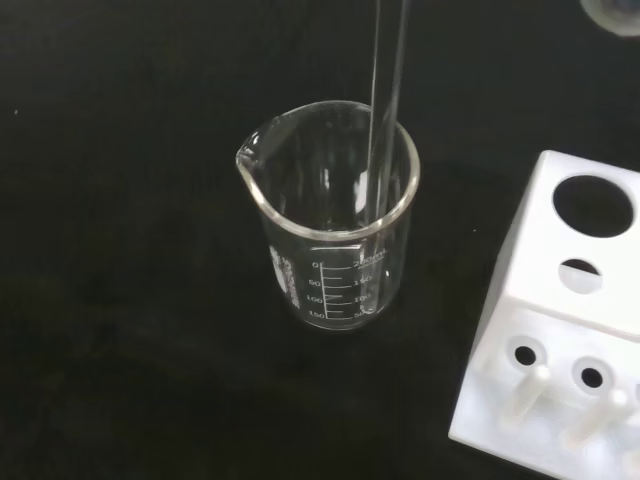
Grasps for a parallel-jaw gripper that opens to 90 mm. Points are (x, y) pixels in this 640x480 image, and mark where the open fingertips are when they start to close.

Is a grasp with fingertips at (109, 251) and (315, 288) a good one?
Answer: No

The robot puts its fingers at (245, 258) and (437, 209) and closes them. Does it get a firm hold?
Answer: Yes

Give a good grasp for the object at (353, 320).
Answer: [[224, 210], [432, 201]]

